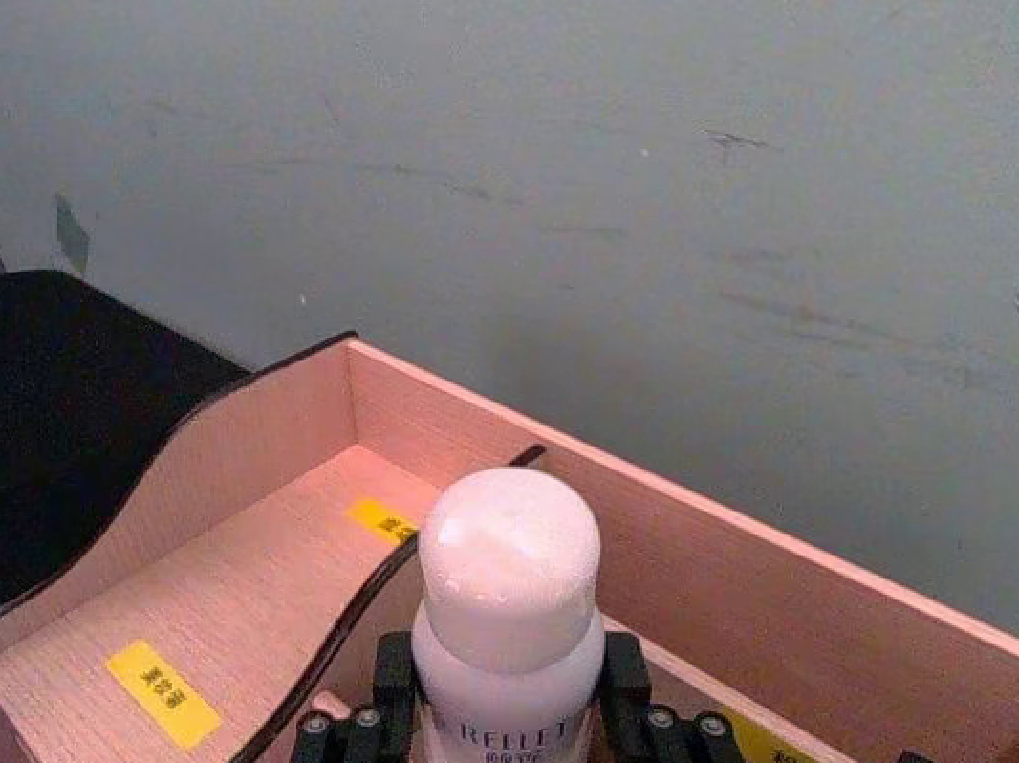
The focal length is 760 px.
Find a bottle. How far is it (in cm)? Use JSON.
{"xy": [509, 633], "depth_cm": 13.2}
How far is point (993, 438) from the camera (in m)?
0.263
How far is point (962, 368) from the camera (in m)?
0.259
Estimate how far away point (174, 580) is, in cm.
28.2
